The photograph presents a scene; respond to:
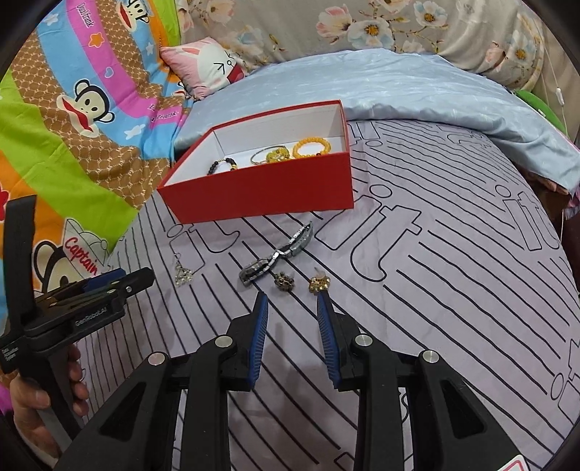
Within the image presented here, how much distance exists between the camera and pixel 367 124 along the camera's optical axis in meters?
0.342

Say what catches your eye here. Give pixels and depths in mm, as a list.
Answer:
- red box (264, 194): 225 mm
- pink pillow (206, 65): 693 mm
- metal watch (279, 252): 206 mm
- silver flower earring (181, 273): 230 mm

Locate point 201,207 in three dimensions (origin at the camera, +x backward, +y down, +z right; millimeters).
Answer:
(-251, -44, -107)

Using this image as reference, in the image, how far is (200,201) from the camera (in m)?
0.244

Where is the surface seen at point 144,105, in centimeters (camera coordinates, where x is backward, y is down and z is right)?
(-49.8, -43.9, -46.5)

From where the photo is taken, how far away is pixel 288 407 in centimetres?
12.8

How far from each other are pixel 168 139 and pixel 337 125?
0.415 meters

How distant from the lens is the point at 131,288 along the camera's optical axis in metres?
0.151

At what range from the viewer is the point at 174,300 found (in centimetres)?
20.9

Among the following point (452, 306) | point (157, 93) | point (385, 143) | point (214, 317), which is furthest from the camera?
point (157, 93)

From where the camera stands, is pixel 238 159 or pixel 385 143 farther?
pixel 238 159

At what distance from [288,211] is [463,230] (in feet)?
0.609

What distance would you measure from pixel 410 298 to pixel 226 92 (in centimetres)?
88.2

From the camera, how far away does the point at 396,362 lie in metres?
0.069

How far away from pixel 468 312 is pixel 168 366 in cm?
19.5

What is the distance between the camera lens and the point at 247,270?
0.641ft

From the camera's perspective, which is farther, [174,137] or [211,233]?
[174,137]

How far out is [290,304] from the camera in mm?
181
